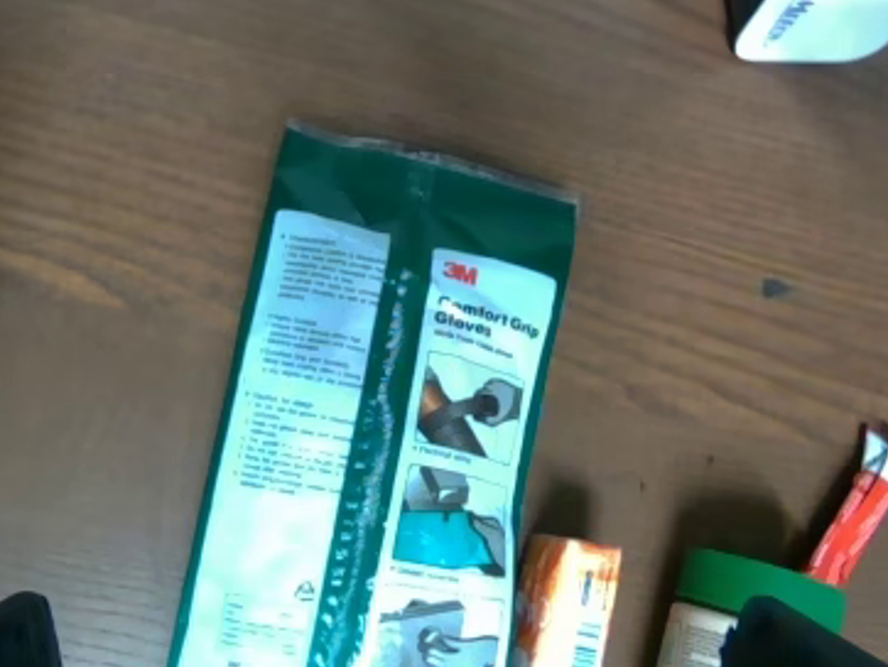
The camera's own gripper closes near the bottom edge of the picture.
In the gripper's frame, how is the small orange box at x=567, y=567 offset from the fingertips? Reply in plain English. You'd move 7.4 cm right, 14.6 cm down and 18.2 cm forward.
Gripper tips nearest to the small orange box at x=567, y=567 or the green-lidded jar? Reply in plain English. Go with the small orange box.
